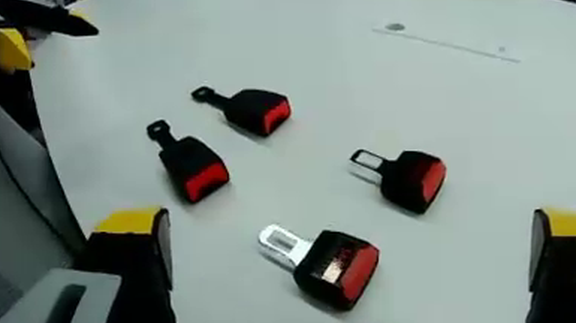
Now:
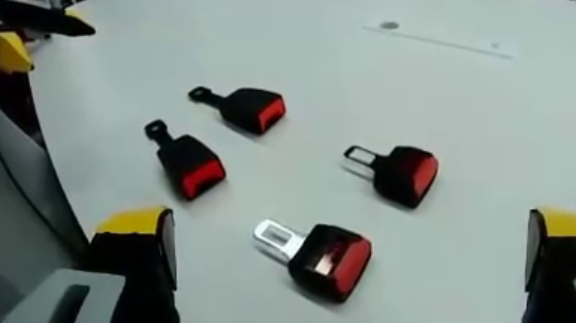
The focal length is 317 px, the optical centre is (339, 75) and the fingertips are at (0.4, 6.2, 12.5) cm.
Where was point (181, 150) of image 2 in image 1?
[184, 151]
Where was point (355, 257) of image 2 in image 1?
[362, 265]
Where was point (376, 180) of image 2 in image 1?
[383, 185]
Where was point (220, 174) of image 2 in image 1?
[224, 177]
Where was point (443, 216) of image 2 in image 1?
[450, 221]
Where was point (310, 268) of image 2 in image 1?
[316, 275]
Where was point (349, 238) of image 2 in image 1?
[356, 245]
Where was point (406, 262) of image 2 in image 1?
[413, 269]
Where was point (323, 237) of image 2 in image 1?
[330, 243]
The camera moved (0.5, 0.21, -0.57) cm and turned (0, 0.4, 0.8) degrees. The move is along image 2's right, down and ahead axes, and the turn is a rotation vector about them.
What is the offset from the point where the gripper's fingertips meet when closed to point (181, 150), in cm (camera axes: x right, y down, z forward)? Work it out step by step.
In image 1: (184, 151)
Lens distortion: too large to triangulate
Depth ≈ 28.8 cm
Right of the camera ≈ -16.0 cm
Down from the camera ≈ 7.7 cm
Offset = (right, down, depth) - fingertips = (-16.0, 7.7, 28.8) - (0.4, 6.2, 12.5) = (-16.4, 1.5, 16.3) cm
Would closing now pinch that exact spot? no
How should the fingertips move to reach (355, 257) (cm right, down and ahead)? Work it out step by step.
In image 1: (362, 265)
Lens distortion: too large to triangulate
Depth ≈ 19.5 cm
Right of the camera ≈ 1.1 cm
Down from the camera ≈ 12.8 cm
Offset = (right, down, depth) - fingertips = (1.1, 12.8, 19.5) - (0.4, 6.2, 12.5) = (0.7, 6.6, 7.0) cm
Would closing now pinch that exact spot? no
